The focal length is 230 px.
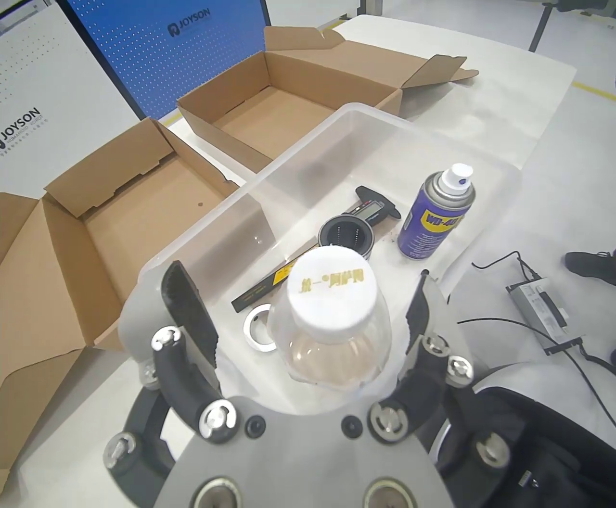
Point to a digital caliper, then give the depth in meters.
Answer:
[372, 207], 0.290 meters

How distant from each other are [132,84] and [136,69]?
12.3 centimetres

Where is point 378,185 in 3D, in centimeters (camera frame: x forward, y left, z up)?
(32.3, -10.6, 11.0)

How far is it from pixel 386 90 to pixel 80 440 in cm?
59.1

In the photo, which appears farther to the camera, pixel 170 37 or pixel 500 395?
pixel 170 37

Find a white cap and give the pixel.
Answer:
(331, 293)

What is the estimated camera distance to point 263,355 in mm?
241

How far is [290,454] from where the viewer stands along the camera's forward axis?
0.177ft

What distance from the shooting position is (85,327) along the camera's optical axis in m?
0.214

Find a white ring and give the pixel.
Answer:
(255, 328)

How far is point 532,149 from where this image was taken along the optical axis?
0.321 meters

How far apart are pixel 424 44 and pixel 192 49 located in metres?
2.216

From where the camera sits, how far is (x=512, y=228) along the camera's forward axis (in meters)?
1.023

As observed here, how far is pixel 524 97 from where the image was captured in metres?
0.380

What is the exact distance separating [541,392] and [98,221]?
3.221 ft

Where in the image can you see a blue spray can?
[436,217]

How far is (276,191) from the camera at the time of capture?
24.7cm

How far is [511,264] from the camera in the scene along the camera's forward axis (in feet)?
3.109

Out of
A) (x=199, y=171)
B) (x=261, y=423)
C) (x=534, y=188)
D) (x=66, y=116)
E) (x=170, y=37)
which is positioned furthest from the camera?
(x=170, y=37)

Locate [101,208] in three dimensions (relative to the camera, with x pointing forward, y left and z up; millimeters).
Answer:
(387, 353, 98)

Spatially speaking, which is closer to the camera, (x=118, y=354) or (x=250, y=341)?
(x=250, y=341)
